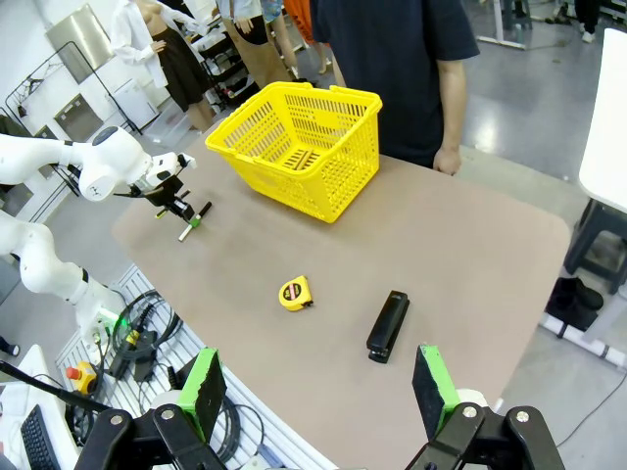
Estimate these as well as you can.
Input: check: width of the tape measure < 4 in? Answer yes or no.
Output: Yes.
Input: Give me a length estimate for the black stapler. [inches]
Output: About 4.7 in.
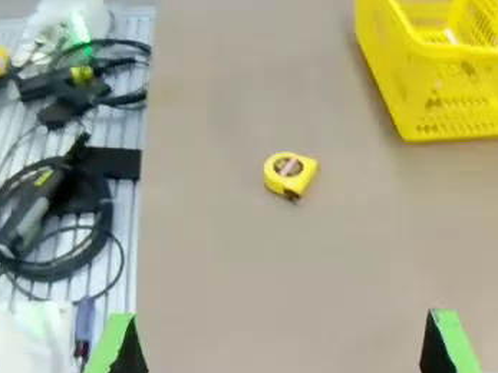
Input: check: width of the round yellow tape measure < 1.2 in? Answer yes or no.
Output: No.
